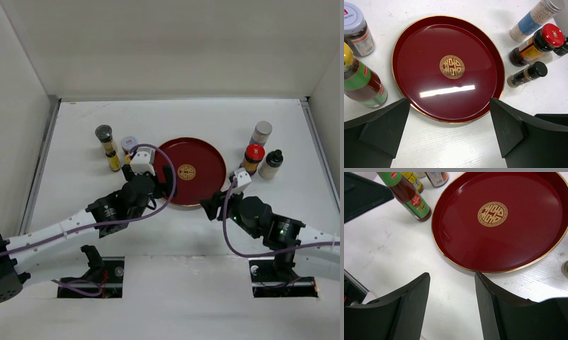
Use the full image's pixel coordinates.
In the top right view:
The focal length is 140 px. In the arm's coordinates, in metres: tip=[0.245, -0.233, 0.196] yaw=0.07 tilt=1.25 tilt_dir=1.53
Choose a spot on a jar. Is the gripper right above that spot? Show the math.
Jar: pixel (356, 29)
Spot straight below the gripper: (426, 119)
Error right in the image ≈ -0.144 m
Error up in the image ≈ 0.141 m
Image right, in the arm's axes = (cos(yaw), sin(yaw)) = (cos(0.07), sin(0.07)) = (0.998, 0.070)
Image up, in the arm's axes = (-sin(yaw), cos(yaw)) = (-0.070, 0.998)
Move = error right * image right + error up * image up = -0.144 * (0.998, 0.070) + 0.141 * (-0.070, 0.998) = (-0.154, 0.131) m
Target = tip + move = (0.245, -0.233) + (-0.154, 0.131) = (0.091, -0.102) m
Length of the move = sqrt((-0.154)^2 + 0.131^2) = 0.202 m
Lined up (within 0.02 m)? 0.202 >= 0.02, so no
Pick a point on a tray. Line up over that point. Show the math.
Tray: pixel (421, 45)
Spot straight below the gripper: (426, 119)
Error right in the image ≈ -0.027 m
Error up in the image ≈ 0.191 m
Image right, in the arm's axes = (cos(yaw), sin(yaw)) = (cos(0.07), sin(0.07)) = (0.998, 0.070)
Image up, in the arm's axes = (-sin(yaw), cos(yaw)) = (-0.070, 0.998)
Move = error right * image right + error up * image up = -0.027 * (0.998, 0.070) + 0.191 * (-0.070, 0.998) = (-0.040, 0.189) m
Target = tip + move = (0.245, -0.233) + (-0.040, 0.189) = (0.205, -0.044) m
Length of the move = sqrt((-0.040)^2 + 0.189^2) = 0.193 m
Lined up before moving (within 0.02 m)? 0.193 >= 0.02, so no
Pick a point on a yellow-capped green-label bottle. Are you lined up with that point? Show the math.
Yellow-capped green-label bottle: pixel (361, 84)
Spot straight below the gripper: (426, 119)
Error right in the image ≈ -0.102 m
Error up in the image ≈ 0.027 m
Image right, in the arm's axes = (cos(yaw), sin(yaw)) = (cos(0.07), sin(0.07)) = (0.998, 0.070)
Image up, in the arm's axes = (-sin(yaw), cos(yaw)) = (-0.070, 0.998)
Move = error right * image right + error up * image up = -0.102 * (0.998, 0.070) + 0.027 * (-0.070, 0.998) = (-0.104, 0.020) m
Target = tip + move = (0.245, -0.233) + (-0.104, 0.020) = (0.141, -0.213) m
Length of the move = sqrt((-0.104)^2 + 0.020^2) = 0.106 m
Lined up (within 0.02 m)? 0.106 >= 0.02, so no
